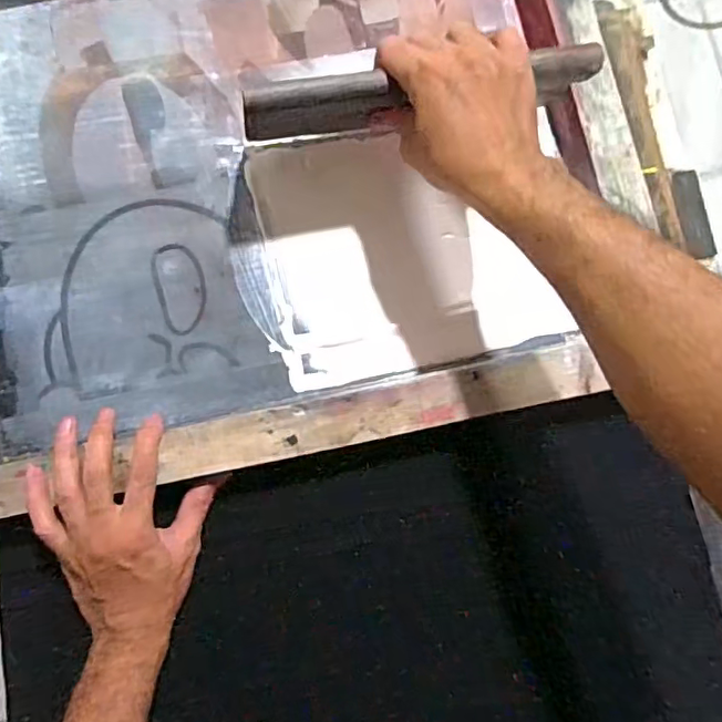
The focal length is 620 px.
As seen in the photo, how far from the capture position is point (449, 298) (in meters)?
0.525

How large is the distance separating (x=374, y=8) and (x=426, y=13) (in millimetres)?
46

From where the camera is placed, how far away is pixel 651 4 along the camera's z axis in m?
1.418

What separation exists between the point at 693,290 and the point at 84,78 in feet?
1.594

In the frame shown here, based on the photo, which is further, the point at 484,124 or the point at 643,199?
the point at 643,199

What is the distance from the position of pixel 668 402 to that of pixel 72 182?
1.507 ft

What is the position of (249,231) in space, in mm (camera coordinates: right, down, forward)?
(-96, -110, 507)

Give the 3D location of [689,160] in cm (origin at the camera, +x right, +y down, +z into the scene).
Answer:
(70.7, -44.8, 143.4)

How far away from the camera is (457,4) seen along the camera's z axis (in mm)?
542

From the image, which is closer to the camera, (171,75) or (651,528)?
(171,75)

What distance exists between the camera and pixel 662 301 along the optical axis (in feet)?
1.062

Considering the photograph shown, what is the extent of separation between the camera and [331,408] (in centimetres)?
46.9

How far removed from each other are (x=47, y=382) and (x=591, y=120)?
48.6 cm

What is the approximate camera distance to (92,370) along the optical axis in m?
0.482

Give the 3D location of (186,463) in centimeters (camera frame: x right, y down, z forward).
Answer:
(-13.0, 7.4, 44.9)

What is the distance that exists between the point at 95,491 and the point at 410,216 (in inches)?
12.92

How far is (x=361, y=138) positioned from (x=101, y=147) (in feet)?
0.732

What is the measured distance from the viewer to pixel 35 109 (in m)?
0.488

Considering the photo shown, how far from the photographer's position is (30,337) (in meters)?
0.479

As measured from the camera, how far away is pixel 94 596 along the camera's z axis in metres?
0.437

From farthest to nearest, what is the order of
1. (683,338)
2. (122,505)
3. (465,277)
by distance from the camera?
(465,277)
(122,505)
(683,338)

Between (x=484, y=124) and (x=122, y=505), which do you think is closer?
(x=484, y=124)

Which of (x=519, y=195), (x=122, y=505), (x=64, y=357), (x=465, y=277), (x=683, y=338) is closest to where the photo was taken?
(x=683, y=338)
